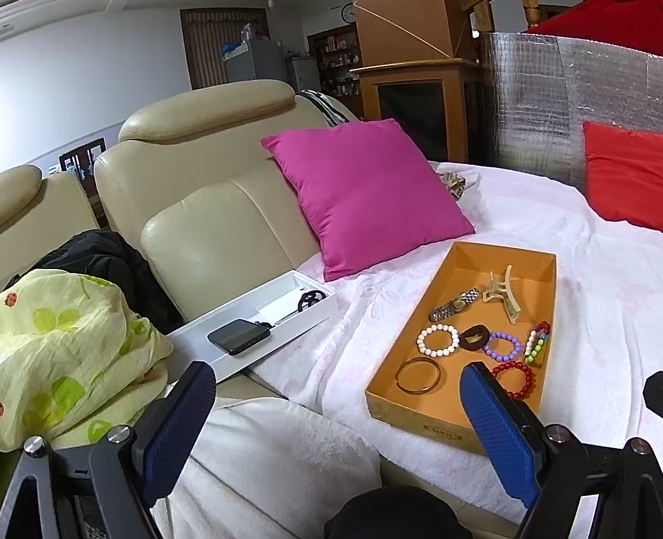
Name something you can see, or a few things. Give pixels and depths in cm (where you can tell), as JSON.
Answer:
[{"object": "pink cushion", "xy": [368, 190], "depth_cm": 67.4}, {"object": "dark phone", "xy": [238, 335], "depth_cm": 50.0}, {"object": "metal watch", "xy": [454, 306], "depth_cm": 51.6}, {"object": "multicolour bracelet", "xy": [538, 341]}, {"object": "yellow-green cloth", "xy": [24, 357]}, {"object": "red bracelet", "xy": [516, 378]}]

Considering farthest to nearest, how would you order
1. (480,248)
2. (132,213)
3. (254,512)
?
(132,213)
(480,248)
(254,512)

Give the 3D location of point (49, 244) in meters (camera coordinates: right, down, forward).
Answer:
(-0.635, -0.059, 0.545)

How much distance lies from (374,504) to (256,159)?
2.492ft

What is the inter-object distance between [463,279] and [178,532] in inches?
23.64

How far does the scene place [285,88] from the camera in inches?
35.41

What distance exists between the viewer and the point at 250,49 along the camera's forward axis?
3.624 metres

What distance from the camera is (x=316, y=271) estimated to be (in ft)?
2.288

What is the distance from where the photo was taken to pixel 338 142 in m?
0.713

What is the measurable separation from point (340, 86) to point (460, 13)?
444.1 centimetres

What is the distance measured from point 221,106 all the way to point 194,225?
0.337 m

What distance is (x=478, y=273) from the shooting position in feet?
1.932

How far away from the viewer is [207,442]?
36.4 centimetres

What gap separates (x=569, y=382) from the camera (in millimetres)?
343

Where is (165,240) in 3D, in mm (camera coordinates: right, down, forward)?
(-335, -60, 610)

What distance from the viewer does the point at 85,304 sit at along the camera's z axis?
1.059ft

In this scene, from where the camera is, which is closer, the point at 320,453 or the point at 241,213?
the point at 320,453

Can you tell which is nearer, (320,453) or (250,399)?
(320,453)
